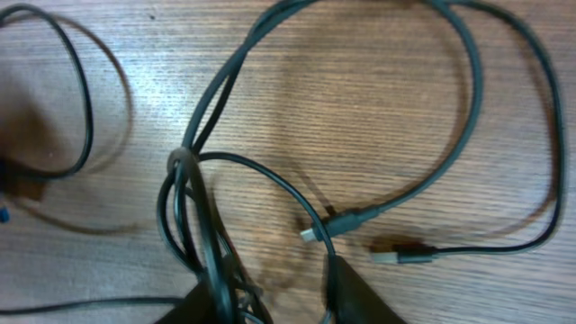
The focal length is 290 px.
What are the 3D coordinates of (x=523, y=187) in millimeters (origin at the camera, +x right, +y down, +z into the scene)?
(117, 13, 142)

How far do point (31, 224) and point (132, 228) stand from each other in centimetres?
6.9

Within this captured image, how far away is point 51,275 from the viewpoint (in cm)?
18.3

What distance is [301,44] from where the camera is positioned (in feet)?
0.49

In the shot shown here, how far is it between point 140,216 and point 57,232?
5.9cm

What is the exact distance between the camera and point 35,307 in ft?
0.62

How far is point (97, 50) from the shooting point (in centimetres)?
16.3

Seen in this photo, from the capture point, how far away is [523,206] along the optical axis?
0.468 ft

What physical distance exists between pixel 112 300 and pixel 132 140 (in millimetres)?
101

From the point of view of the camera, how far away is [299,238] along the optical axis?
0.16 metres

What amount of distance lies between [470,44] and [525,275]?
11.8 centimetres

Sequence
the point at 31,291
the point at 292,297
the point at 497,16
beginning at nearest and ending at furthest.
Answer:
1. the point at 497,16
2. the point at 292,297
3. the point at 31,291

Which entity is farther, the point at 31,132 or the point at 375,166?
the point at 31,132

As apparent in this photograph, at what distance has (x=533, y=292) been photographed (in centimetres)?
14.7

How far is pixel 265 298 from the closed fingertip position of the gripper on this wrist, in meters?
0.08

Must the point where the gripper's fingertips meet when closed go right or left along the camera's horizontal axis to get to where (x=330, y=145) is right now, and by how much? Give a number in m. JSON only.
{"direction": "right", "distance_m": 0.024}

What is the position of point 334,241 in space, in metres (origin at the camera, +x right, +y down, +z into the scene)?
(0.026, 0.043, 0.157)

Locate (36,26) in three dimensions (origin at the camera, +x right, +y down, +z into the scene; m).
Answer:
(-0.143, -0.077, 0.166)

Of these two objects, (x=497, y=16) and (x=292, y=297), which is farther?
(x=292, y=297)

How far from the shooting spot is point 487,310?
151 millimetres

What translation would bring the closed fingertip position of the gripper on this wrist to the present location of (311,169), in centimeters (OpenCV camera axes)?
(1.4, -3.0, 6.0)

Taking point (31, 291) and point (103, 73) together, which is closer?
point (103, 73)

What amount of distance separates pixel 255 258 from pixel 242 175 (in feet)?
0.16

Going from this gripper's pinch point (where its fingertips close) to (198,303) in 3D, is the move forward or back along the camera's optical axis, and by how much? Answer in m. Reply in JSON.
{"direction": "back", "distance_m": 0.033}

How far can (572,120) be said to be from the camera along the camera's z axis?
0.14 m

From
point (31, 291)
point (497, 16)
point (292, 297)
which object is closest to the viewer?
point (497, 16)

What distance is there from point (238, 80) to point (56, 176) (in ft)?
0.42
